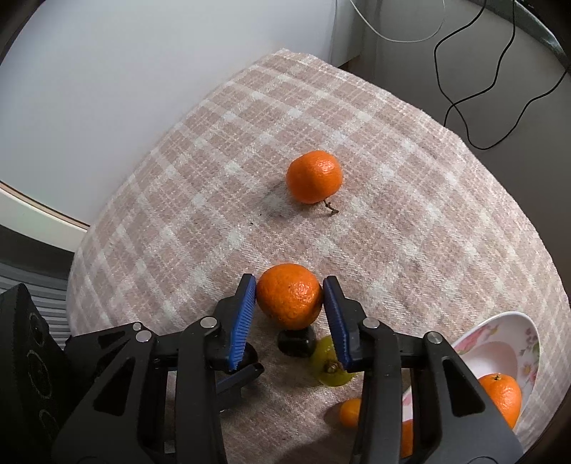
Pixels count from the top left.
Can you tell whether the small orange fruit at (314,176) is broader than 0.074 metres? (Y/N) N
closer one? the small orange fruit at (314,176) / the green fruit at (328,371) green fruit
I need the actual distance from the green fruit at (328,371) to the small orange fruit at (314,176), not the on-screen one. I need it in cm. 11.4
